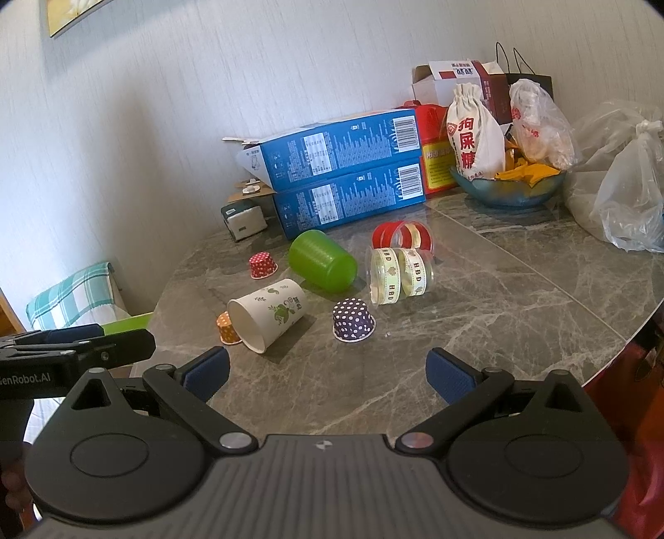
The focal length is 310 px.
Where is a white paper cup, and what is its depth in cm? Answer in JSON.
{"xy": [261, 317], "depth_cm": 33.2}
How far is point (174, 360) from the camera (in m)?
0.384
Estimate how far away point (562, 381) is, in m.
0.068
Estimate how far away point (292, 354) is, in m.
0.347
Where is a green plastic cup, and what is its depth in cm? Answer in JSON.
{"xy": [316, 259], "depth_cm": 41.1}
